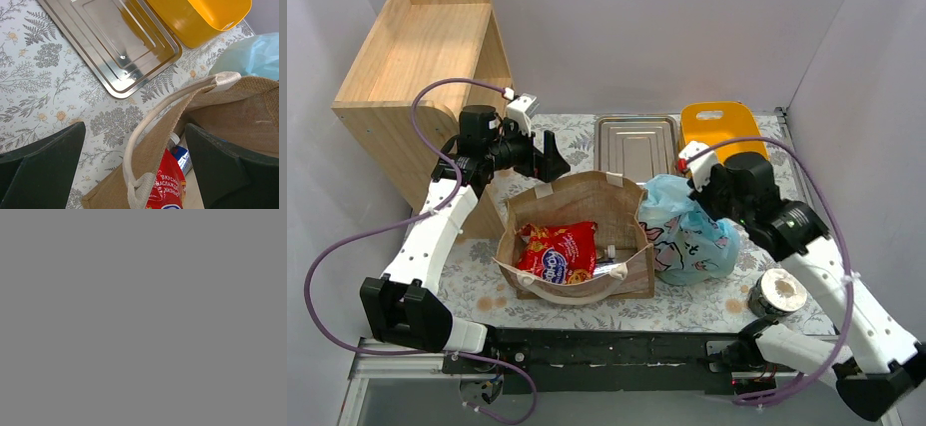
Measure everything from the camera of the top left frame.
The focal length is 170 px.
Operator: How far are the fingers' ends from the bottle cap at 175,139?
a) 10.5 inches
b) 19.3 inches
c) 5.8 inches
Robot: a)
